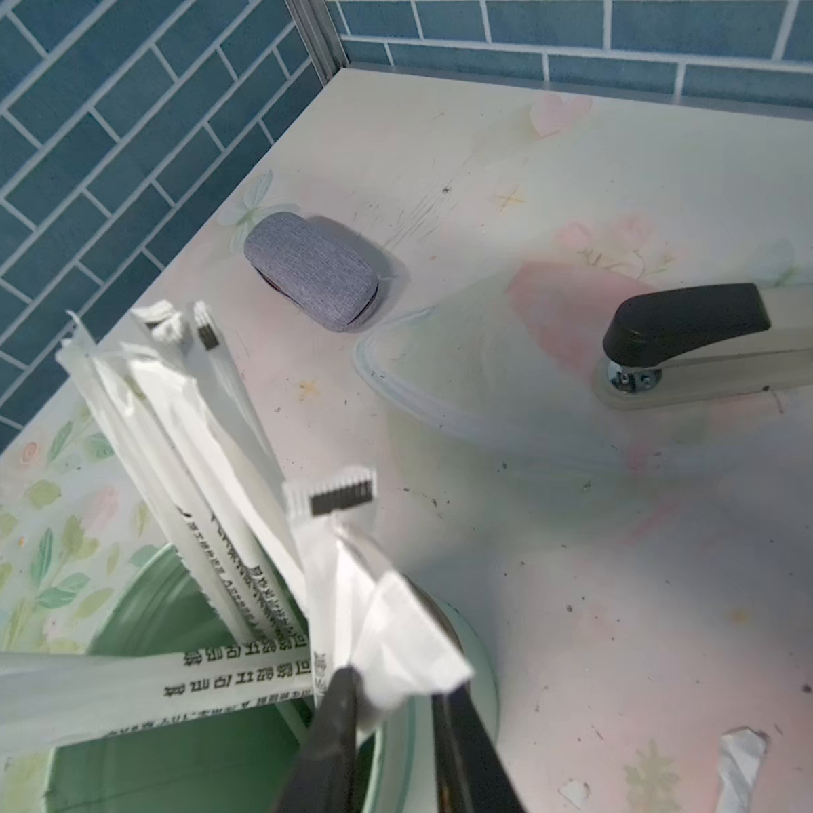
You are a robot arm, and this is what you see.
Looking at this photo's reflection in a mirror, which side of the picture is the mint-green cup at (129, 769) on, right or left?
right
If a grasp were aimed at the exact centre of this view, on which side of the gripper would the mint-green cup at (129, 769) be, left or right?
left
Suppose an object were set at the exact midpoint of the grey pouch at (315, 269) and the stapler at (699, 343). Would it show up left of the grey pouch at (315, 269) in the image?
no
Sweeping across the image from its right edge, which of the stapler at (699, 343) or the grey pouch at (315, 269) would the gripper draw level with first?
the stapler
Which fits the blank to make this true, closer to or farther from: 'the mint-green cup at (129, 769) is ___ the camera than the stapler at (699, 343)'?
closer to
